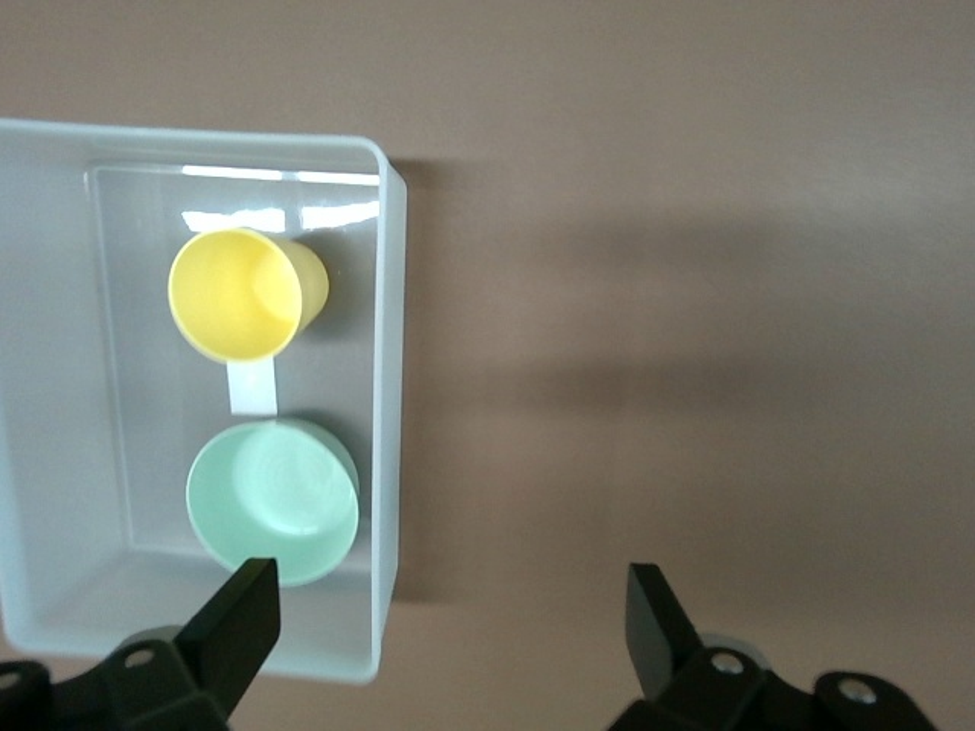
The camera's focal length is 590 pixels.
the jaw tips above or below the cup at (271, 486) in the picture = Below
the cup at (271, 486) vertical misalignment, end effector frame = 1.9 inches down
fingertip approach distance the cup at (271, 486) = 11.0 inches
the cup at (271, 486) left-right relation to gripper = Left
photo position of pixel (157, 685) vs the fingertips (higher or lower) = Lower
